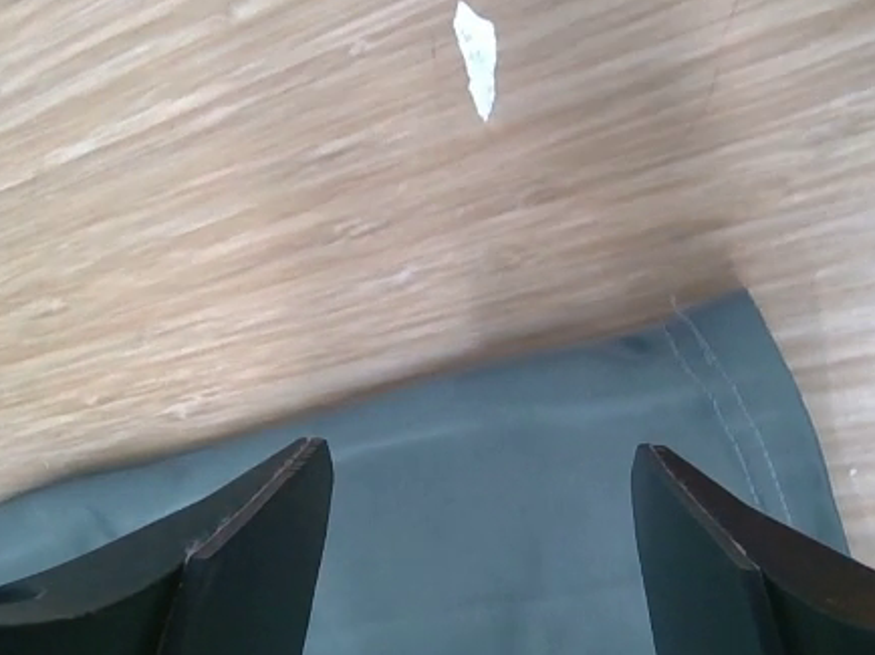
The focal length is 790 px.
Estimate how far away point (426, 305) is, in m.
0.225
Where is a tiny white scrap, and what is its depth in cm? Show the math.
Pixel: (476, 37)
Edges: (469, 7), (493, 107)
Apparent size = sqrt((493 - 469)^2 + (107 - 7)^2) = 103 px
Actual size ≈ 2.6 cm
Depth = focal length * actual size / apparent size = 790 * 2.6 / 103 = 19.9 cm
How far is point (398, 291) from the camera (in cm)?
22.7
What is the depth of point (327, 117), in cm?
22.1
